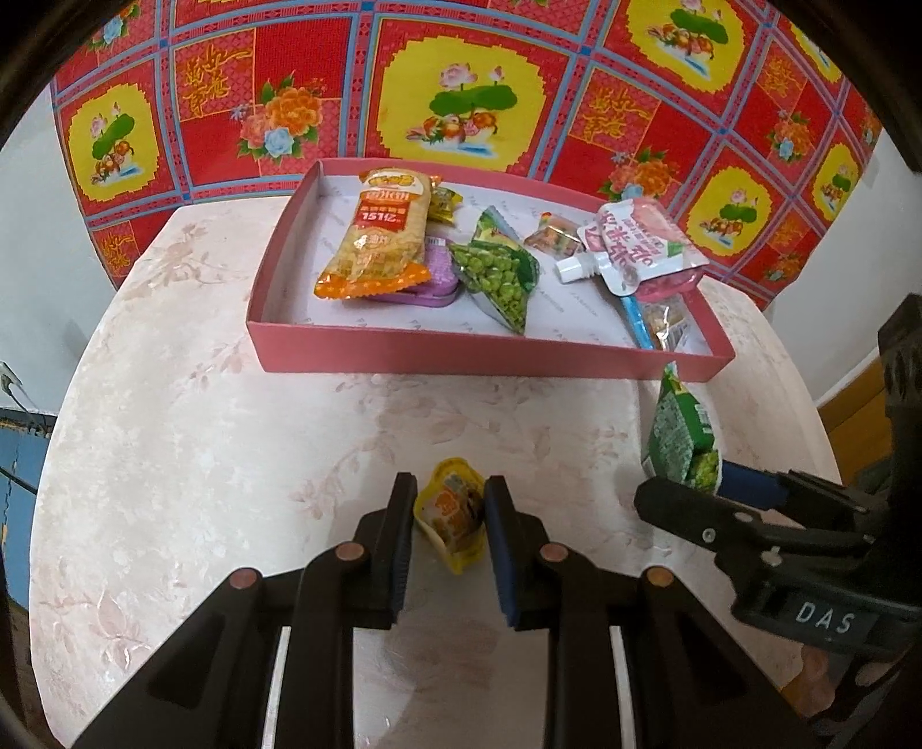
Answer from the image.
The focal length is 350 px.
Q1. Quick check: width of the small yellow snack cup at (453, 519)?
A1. Approx. 2.3 centimeters

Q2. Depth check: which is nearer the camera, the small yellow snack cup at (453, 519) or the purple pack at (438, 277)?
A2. The small yellow snack cup

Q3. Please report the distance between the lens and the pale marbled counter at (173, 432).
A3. Approx. 11.9 centimeters

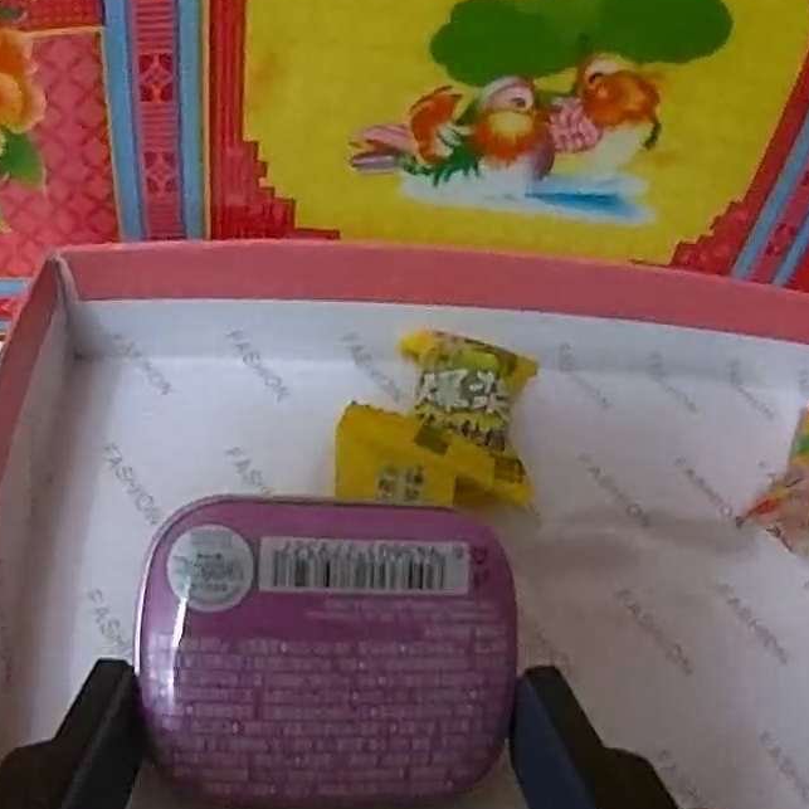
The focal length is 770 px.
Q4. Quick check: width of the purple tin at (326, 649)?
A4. Approx. 5.8 centimeters

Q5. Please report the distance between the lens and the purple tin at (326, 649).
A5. Approx. 11.0 centimeters

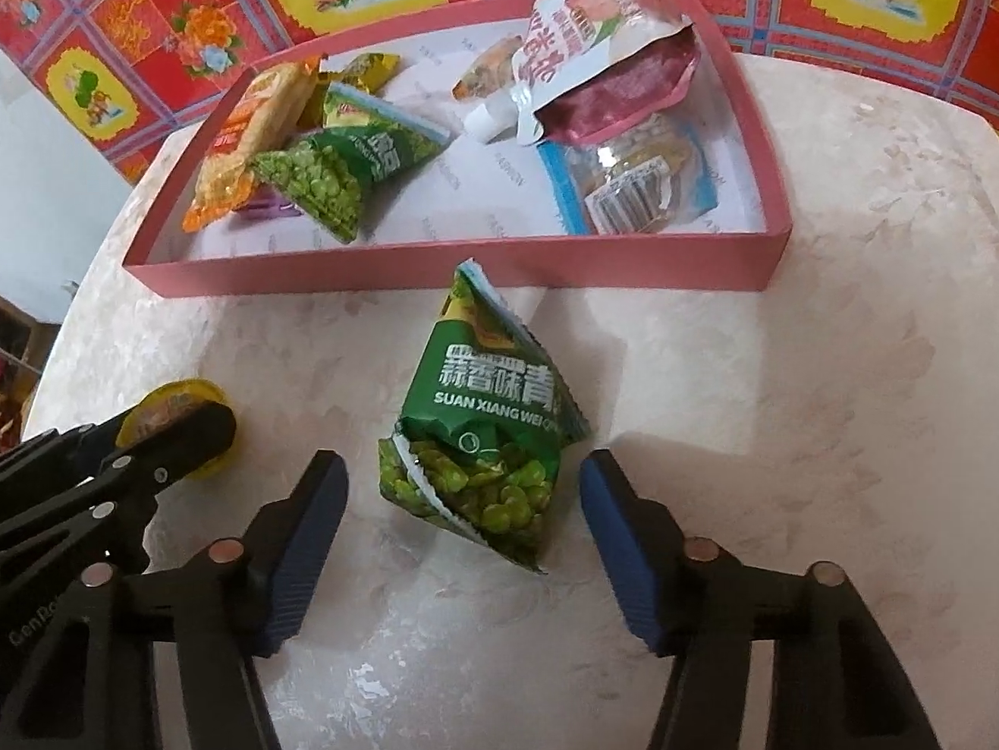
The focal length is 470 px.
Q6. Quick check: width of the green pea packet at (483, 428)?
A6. Approx. 4.2 centimeters

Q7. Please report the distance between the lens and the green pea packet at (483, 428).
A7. Approx. 10.2 centimeters

